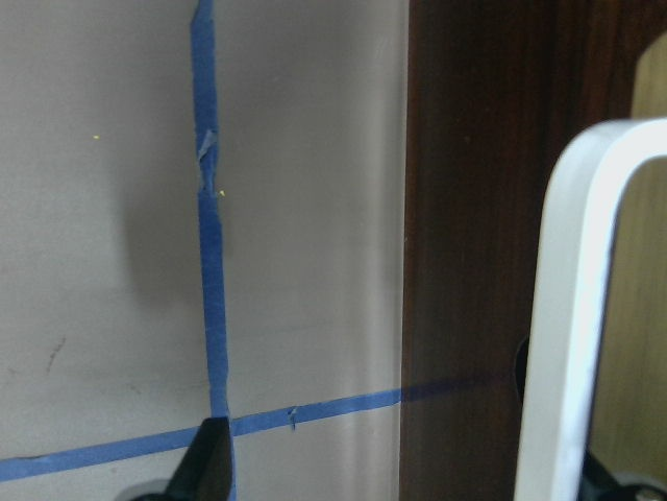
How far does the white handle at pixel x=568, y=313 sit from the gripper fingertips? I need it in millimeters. 74
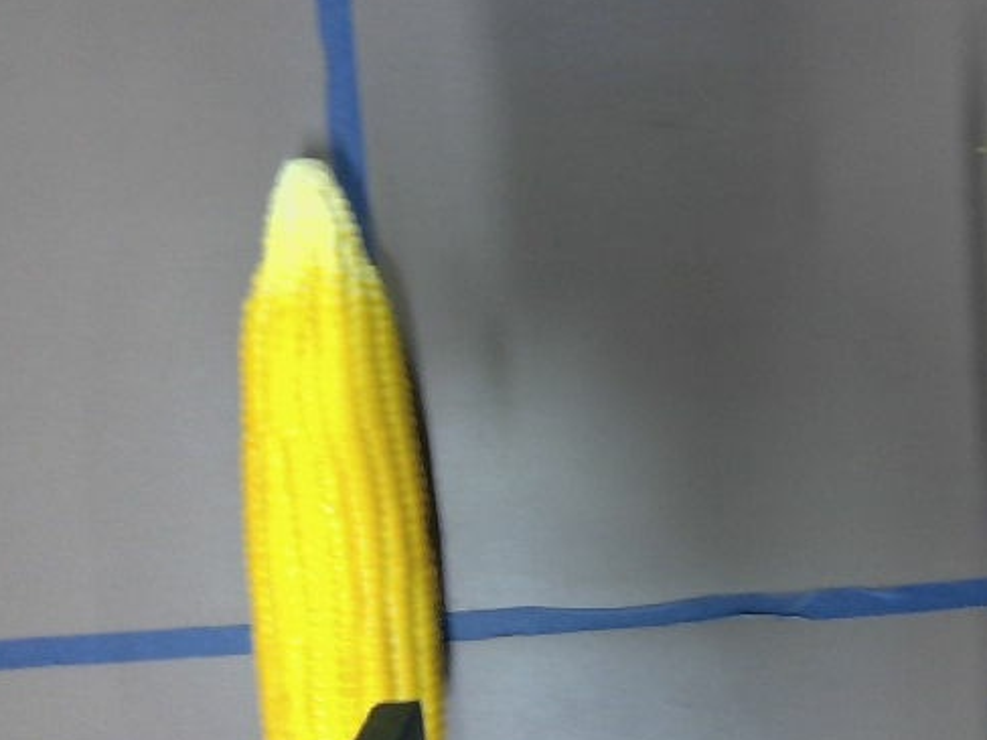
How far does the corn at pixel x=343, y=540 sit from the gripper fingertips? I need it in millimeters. 137
